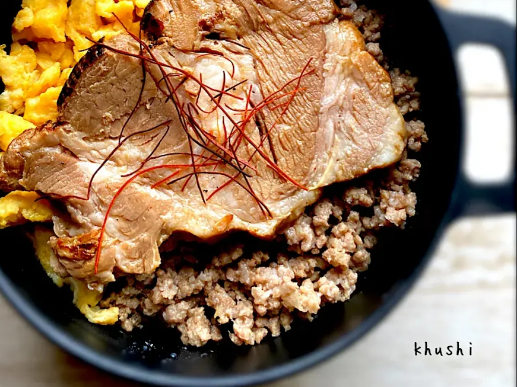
The sliced roast pork seen at column 208, row 121 sits 34cm from the camera.
The ground pork crumble seen at column 294, row 256 appears at a camera distance of 34cm.
The scrambled egg seen at column 89, row 23 has a depth from the camera of 35cm.
Looking through the camera, pixel column 238, row 207 is about 34cm away.
Seen from the camera, pixel column 250, row 111 lies at a depth of 34cm.
The range from the camera to pixel column 310, row 18 is 34cm.
